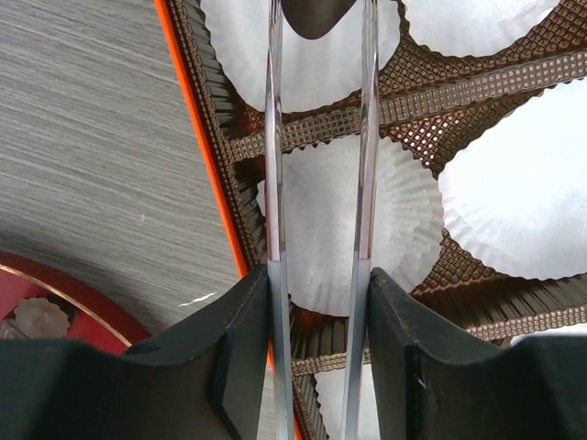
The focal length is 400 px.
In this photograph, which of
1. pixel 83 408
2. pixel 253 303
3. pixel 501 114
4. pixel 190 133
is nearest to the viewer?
pixel 83 408

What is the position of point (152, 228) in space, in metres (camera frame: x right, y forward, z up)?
(-0.078, 0.229, -0.005)

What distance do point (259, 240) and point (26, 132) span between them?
147 mm

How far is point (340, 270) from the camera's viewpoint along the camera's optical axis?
8.04 inches

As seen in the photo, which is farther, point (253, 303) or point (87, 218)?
point (87, 218)

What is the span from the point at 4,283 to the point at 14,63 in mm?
124

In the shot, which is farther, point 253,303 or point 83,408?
point 253,303

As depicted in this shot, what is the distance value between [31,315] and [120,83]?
0.440ft

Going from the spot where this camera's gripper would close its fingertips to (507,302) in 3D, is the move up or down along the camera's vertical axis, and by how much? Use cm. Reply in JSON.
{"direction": "down", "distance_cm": 1.9}

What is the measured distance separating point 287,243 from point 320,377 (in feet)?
0.24

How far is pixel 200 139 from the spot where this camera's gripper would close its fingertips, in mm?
67

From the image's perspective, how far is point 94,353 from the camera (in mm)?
40

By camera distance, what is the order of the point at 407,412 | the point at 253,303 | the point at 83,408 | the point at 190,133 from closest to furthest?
the point at 83,408 < the point at 407,412 < the point at 253,303 < the point at 190,133

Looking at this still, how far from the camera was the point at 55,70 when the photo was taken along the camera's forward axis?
21.4 cm

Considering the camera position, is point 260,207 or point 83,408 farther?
point 260,207

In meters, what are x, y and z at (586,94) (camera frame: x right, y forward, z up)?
(0.129, 0.164, 0.055)

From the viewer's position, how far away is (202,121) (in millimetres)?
158

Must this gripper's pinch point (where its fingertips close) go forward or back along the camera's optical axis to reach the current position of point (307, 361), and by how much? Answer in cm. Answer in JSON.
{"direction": "forward", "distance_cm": 3.5}

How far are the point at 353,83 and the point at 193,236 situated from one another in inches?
4.66

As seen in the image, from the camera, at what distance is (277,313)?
5.27 inches

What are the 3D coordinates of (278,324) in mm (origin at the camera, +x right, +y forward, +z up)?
(-5, 135, -35)

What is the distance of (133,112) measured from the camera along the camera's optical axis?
0.21 m

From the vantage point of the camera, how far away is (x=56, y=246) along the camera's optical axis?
239 millimetres

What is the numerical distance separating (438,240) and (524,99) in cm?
7.5

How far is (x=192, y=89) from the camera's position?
0.15 meters

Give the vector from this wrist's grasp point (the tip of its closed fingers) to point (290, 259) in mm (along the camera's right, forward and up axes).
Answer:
(-10, 59, -1)

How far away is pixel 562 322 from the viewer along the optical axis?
6.47 inches
